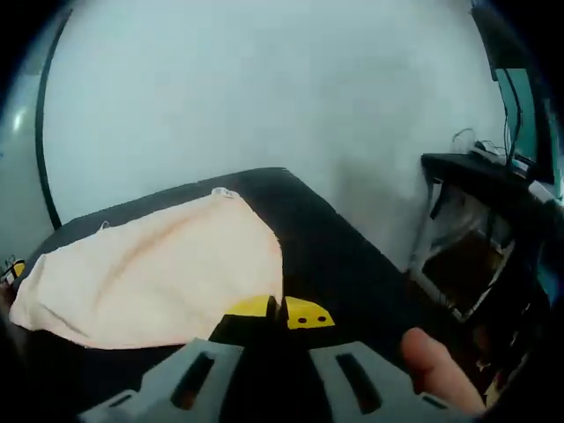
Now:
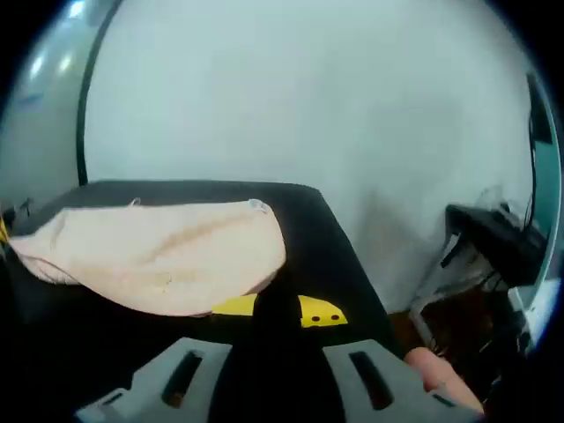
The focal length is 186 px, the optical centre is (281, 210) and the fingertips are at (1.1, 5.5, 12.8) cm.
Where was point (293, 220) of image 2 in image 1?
[267, 202]
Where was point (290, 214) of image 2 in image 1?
[262, 197]
